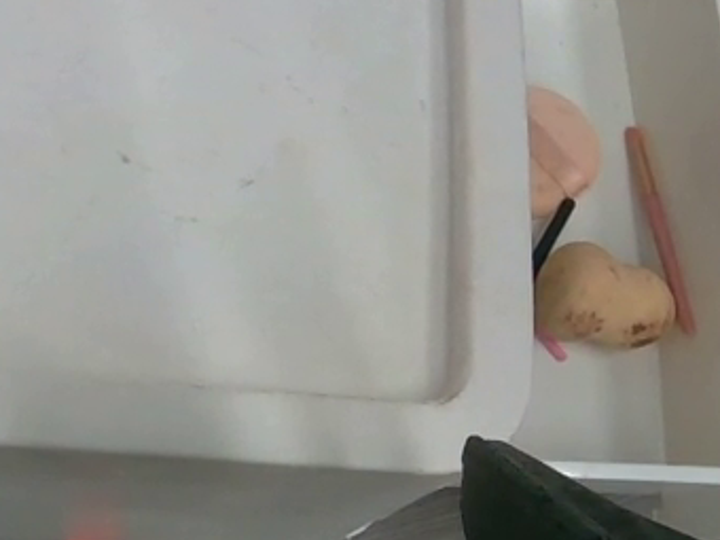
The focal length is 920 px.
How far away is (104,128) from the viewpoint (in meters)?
0.22

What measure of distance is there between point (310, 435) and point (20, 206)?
88 mm

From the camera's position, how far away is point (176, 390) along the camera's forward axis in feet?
0.58

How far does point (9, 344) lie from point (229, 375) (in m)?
0.05

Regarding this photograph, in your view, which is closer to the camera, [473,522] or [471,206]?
[473,522]

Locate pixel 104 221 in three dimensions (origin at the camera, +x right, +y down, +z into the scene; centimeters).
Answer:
(-5.9, -1.1, 20.7)

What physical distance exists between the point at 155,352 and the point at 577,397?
0.23 metres

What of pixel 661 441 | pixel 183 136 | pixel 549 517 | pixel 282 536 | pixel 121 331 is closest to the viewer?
pixel 549 517

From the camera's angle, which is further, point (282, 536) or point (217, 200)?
point (282, 536)

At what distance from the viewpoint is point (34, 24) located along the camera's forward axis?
0.22 metres

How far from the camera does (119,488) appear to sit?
8.57 inches

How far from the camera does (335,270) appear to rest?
212mm

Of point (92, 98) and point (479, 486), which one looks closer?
point (479, 486)

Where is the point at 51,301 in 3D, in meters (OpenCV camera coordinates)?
(-0.069, 0.007, 0.198)

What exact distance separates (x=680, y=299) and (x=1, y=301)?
0.912ft

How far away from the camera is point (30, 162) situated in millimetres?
210

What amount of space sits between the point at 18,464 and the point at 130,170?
7.3cm

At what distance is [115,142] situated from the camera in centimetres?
21.5

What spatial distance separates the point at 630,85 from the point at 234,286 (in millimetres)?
291

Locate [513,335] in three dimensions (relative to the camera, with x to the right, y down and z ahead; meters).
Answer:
(0.032, 0.014, 0.202)

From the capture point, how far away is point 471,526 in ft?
0.48

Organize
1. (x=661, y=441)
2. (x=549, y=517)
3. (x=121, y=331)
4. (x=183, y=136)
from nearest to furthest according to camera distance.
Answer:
(x=549, y=517), (x=121, y=331), (x=183, y=136), (x=661, y=441)

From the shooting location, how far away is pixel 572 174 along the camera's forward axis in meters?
0.41
